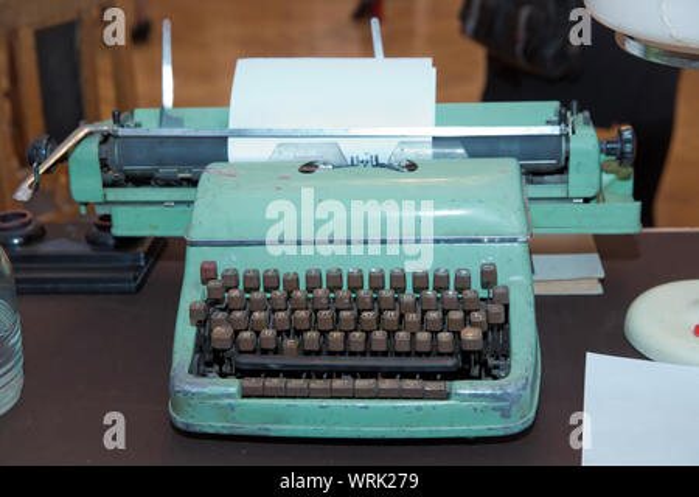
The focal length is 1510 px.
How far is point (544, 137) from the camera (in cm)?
153.9
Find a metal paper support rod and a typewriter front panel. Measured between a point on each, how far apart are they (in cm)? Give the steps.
Metal paper support rod: at (348, 132), depth ≈ 152.4 cm
Typewriter front panel: at (358, 331), depth ≈ 140.8 cm
Gap across the image ≈ 19.4 cm
Depth gap = 152.4 - 140.8 = 11.6 cm
Straight-line distance = √(gap across the image² + depth gap²) = √(19.4² + 11.6²) = 22.6 cm
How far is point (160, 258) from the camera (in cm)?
174.3
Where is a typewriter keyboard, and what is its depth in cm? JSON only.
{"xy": [348, 333], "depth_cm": 141.8}
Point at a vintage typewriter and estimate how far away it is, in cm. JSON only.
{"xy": [362, 283], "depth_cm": 144.1}
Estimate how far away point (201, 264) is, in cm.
146.4
